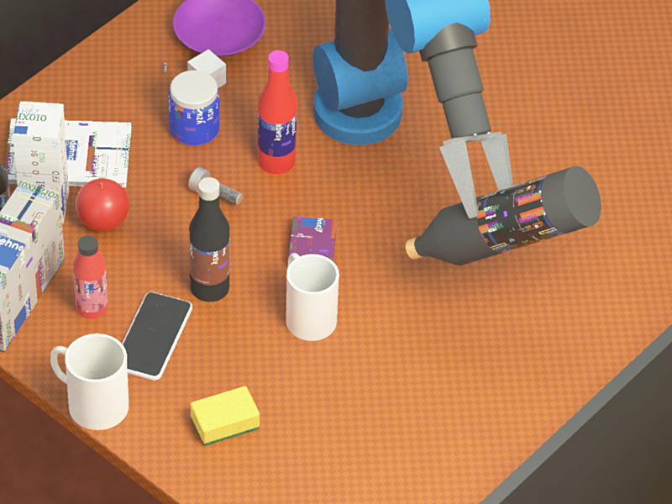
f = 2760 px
Measured from the camera, the box at (42, 147) is 4.14 meters away.
The phone at (154, 334) sits 4.13 meters from the camera.
The depth of the bowl at (219, 25) is 4.56 meters.
The jar at (194, 107) lies at roughly 4.32 meters from the camera.
